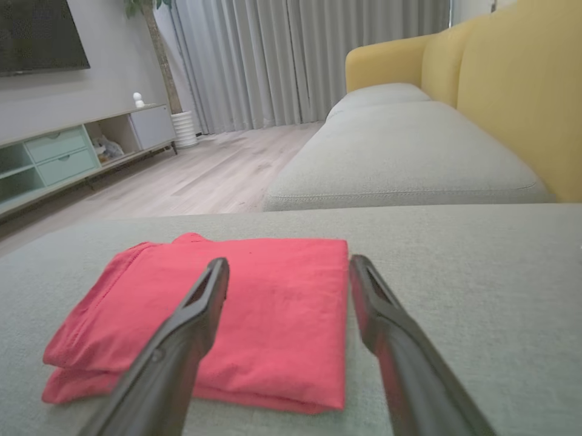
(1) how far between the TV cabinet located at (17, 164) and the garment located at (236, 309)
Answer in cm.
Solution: About 227.7 cm
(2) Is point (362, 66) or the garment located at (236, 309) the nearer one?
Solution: The garment located at (236, 309)
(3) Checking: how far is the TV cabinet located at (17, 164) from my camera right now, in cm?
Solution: About 175.7 cm
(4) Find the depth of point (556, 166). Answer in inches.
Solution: About 21.4 in
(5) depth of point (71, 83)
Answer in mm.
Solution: About 2317 mm
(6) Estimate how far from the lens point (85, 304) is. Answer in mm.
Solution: About 227 mm
